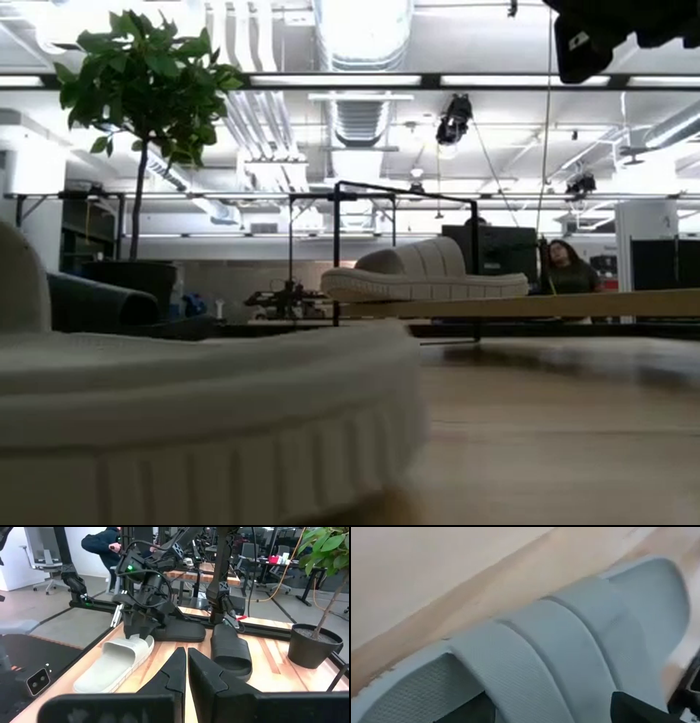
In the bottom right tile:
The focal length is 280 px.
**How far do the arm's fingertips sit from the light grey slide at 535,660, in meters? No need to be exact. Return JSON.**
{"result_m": 0.02}

